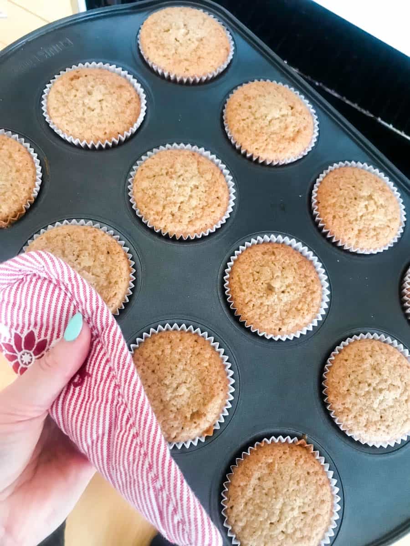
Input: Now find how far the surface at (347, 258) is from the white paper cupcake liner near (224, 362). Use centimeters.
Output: 10.3 cm
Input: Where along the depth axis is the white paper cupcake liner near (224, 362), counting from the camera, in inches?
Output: 14.4 in
